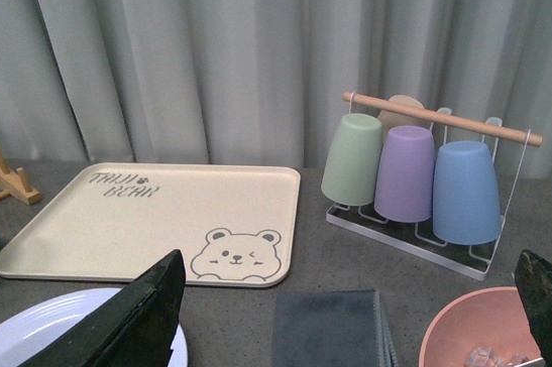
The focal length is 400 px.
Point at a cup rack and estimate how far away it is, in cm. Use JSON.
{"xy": [415, 240], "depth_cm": 54.9}
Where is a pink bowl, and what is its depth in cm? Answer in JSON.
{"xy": [486, 317], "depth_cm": 36.6}
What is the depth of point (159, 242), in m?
0.560
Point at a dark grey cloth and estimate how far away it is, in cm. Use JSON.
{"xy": [334, 356], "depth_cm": 40.0}
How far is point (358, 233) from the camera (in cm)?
57.9
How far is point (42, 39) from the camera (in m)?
0.647
